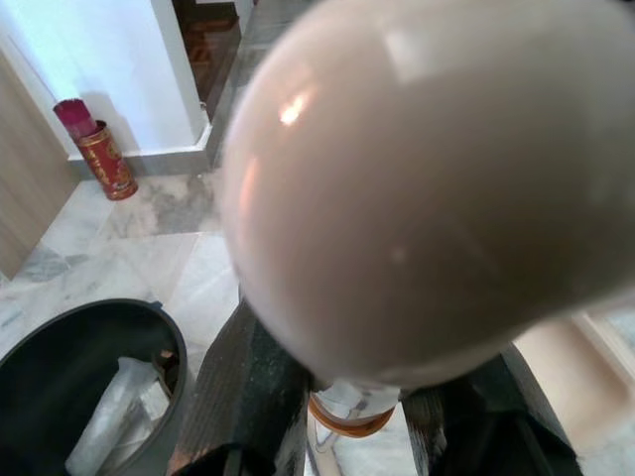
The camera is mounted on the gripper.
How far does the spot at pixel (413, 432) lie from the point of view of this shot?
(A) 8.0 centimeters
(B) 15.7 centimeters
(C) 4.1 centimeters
A

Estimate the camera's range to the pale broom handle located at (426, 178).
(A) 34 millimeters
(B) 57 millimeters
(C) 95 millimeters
B

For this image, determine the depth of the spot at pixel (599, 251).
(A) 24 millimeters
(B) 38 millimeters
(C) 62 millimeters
C

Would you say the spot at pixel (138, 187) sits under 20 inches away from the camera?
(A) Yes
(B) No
B

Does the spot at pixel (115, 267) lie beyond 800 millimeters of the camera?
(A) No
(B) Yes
B

